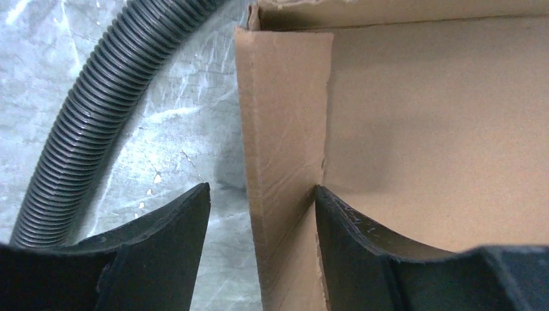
Measured only along the gripper's pointing direction, how far away from the fingertips is the black ribbed tube near [155, 23]?
3.0 cm

Is the gripper more to the left than the black ribbed tube near [155, 23] is? Write 1 for yes and 0 for no.
0

